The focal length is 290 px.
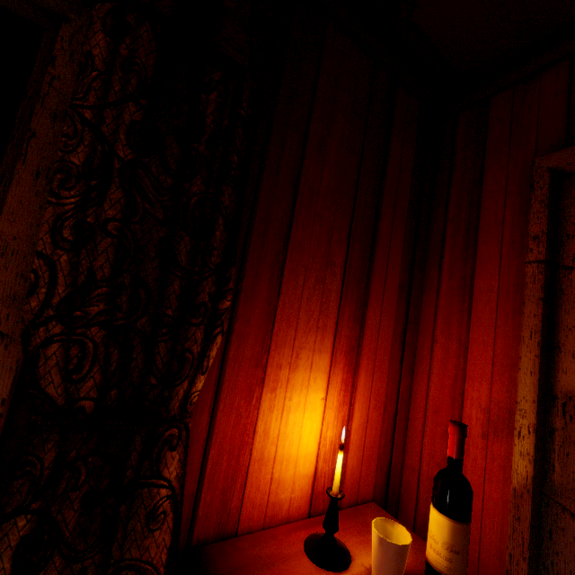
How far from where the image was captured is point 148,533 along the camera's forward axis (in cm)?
65

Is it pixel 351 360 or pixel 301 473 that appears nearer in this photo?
pixel 301 473

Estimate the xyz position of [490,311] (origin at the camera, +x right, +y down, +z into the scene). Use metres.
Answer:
(0.87, 0.10, 1.23)

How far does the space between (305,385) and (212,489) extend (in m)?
0.44

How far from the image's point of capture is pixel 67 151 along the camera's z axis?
0.61 meters

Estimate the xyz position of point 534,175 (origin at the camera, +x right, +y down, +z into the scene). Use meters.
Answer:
(0.95, -0.43, 1.11)

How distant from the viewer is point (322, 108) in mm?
1166

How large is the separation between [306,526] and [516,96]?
2027mm

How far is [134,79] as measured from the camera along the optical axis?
2.07 feet

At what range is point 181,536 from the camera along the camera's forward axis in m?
0.84

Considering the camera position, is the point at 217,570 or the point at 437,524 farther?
the point at 437,524

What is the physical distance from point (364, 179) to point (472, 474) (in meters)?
1.31

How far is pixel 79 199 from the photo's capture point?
1.97ft

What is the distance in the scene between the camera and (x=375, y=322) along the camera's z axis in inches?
51.8

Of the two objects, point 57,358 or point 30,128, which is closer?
point 57,358

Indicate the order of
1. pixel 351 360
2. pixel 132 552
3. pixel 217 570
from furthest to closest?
pixel 351 360, pixel 217 570, pixel 132 552

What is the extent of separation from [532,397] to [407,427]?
0.60 meters

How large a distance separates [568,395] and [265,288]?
3.46ft

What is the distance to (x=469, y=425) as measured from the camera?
1.21 m

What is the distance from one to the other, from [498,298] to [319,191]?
88cm

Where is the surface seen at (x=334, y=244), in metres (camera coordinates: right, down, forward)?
(0.19, -0.18, 1.19)

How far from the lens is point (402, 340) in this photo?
1.41m

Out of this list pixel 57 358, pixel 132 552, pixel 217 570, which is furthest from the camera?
pixel 217 570
